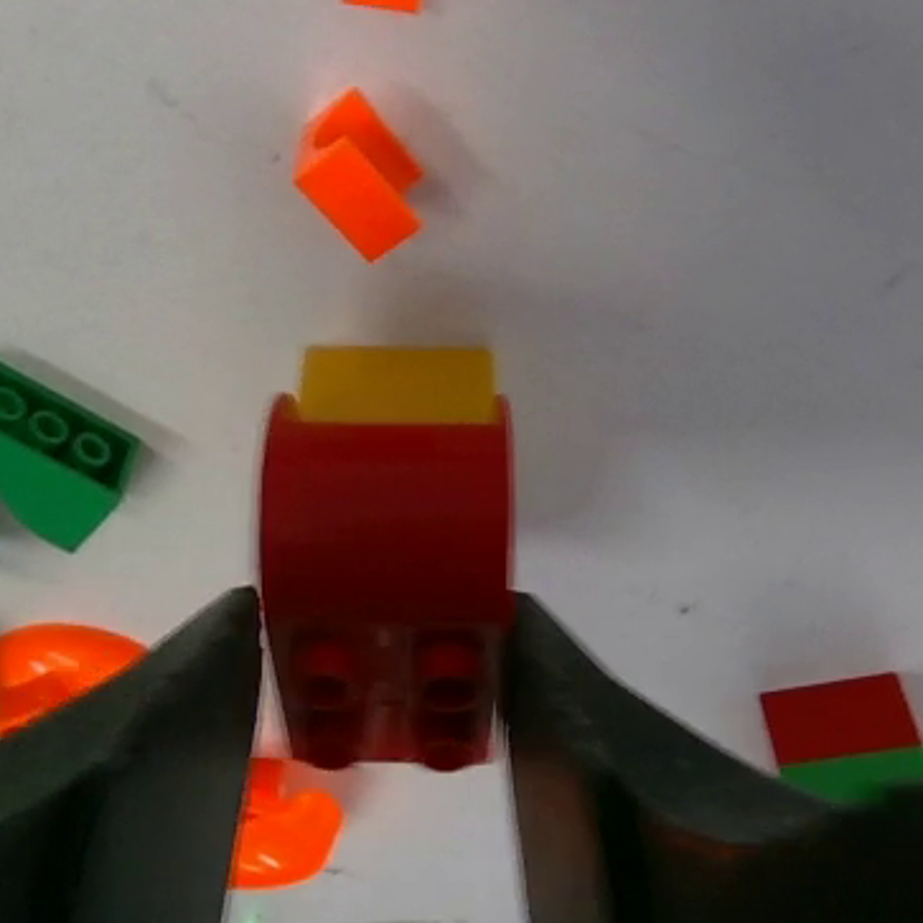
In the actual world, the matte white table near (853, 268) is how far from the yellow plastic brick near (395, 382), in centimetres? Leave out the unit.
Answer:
7.3
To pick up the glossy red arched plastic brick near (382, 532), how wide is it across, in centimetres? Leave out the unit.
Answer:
3.0
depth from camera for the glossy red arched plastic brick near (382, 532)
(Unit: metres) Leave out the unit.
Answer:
0.122
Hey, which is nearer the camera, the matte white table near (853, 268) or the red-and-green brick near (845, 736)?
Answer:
matte white table
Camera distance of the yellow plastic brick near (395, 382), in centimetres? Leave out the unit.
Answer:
15.4
